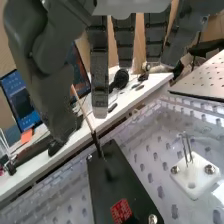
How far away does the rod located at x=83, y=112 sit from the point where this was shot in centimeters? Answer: approx. 26.2 centimetres
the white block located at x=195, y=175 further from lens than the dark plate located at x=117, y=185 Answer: no
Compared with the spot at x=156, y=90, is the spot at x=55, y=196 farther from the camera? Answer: no
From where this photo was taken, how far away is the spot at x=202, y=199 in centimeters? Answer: approx. 13.3 centimetres
